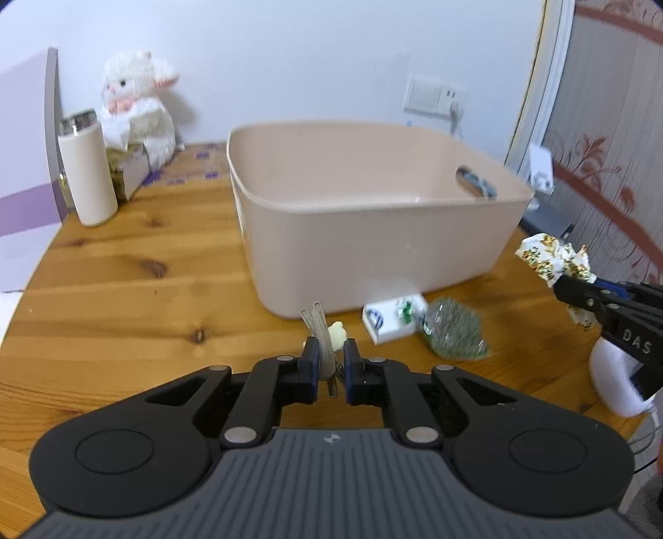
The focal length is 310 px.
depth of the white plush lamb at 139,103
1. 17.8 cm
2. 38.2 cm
2.
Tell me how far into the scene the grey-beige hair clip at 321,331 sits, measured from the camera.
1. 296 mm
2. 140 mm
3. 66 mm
2.
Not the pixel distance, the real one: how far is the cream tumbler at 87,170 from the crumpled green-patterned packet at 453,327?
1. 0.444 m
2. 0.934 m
1.
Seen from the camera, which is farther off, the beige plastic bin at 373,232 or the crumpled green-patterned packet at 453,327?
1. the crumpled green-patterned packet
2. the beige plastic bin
1.
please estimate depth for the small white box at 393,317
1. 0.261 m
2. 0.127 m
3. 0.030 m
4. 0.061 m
1.
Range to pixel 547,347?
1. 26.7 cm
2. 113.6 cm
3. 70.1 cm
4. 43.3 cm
1.
